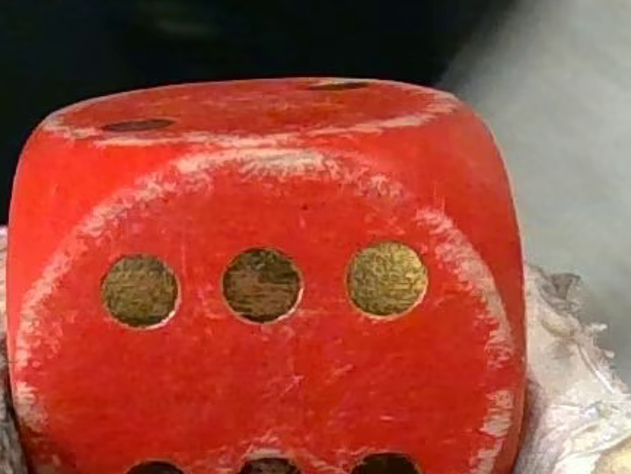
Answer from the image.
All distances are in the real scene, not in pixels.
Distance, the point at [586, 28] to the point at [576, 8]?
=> 29 millimeters
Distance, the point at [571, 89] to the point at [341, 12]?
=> 580 millimeters
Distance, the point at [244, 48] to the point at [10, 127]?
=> 112 millimeters
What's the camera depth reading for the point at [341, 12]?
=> 445 millimeters
